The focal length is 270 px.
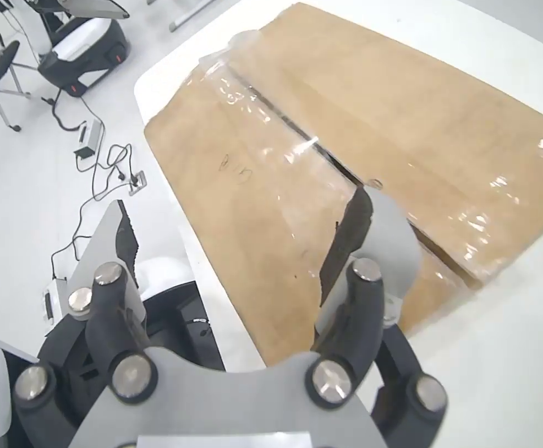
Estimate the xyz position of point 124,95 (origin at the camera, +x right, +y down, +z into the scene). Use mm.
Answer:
(-1024, -888, 1625)

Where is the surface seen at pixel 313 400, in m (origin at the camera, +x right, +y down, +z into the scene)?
(0.009, 0.037, 0.059)

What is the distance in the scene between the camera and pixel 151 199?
125.7 centimetres

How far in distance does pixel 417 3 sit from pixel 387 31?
0.079 metres

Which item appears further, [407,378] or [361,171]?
[361,171]

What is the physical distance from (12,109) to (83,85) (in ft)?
3.842

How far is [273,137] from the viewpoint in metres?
0.219

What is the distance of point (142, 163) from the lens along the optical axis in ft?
4.440

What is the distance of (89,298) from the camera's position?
2.99 inches

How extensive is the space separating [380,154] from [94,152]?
1834mm

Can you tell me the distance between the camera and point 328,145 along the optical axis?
0.659 feet

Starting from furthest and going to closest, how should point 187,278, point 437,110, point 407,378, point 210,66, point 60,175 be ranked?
point 60,175 > point 187,278 > point 210,66 > point 437,110 > point 407,378

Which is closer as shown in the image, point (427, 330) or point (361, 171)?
point (361, 171)

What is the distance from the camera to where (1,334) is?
4.195ft

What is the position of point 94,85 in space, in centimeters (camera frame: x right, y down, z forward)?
(-140.0, -109.5, 180.1)

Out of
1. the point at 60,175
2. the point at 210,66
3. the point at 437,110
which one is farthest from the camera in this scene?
the point at 60,175

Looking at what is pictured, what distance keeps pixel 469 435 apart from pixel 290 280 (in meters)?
0.244

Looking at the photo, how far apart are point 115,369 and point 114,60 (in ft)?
7.945

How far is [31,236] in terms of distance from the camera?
145.0 cm

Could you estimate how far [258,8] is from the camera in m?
0.555

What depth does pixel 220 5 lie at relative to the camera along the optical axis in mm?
1640

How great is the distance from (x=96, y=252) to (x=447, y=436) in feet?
1.126
